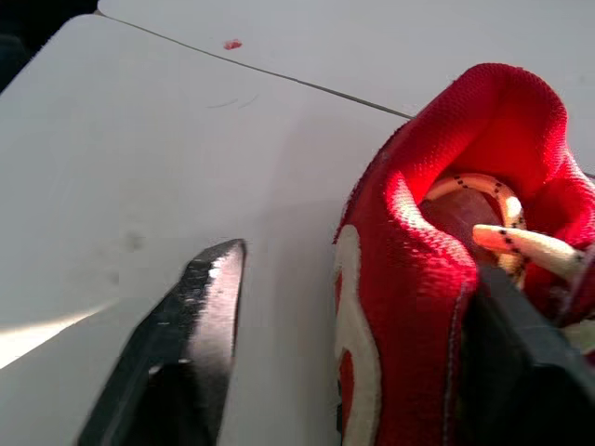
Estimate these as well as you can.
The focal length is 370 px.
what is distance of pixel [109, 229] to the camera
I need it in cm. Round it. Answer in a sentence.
Along the camera's viewing axis, pixel [109, 229] is 11 centimetres out.

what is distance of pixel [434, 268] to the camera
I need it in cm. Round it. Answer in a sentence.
Along the camera's viewing axis, pixel [434, 268] is 7 centimetres out.

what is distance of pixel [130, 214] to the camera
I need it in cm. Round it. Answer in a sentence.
Along the camera's viewing axis, pixel [130, 214] is 11 centimetres out.

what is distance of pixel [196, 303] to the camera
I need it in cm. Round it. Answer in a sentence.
Along the camera's viewing axis, pixel [196, 303] is 7 centimetres out.

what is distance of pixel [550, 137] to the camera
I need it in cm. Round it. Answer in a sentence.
Along the camera's viewing axis, pixel [550, 137] is 9 centimetres out.

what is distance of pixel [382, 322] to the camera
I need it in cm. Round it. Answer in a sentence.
Along the camera's viewing axis, pixel [382, 322] is 7 centimetres out.

